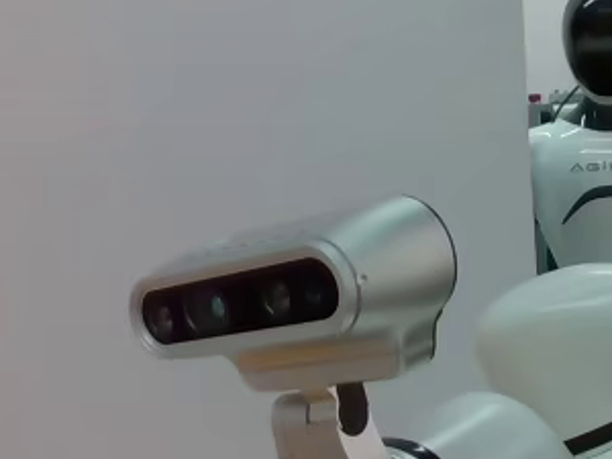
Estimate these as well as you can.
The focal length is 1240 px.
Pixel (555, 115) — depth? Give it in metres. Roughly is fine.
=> That's 2.27 meters.
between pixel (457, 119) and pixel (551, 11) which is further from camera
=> Pixel (551, 11) is further away.
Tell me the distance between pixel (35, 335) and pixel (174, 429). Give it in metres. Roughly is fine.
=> Around 0.10 meters, point to point.
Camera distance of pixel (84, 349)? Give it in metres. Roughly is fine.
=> 0.74 meters.
